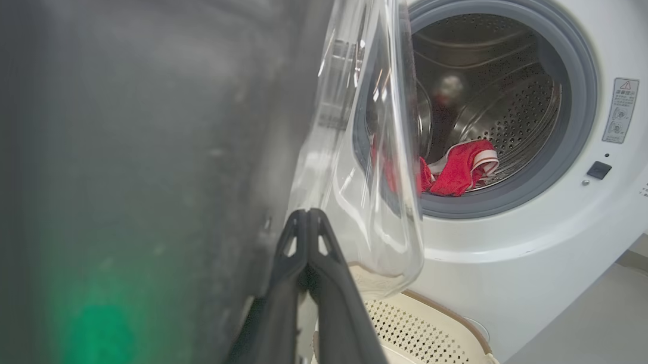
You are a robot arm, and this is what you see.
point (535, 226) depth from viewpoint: 47.1 cm
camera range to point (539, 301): 50.7 cm
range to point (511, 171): 48.7 cm
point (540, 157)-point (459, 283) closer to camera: Point (540, 157)
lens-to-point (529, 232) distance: 47.8 cm
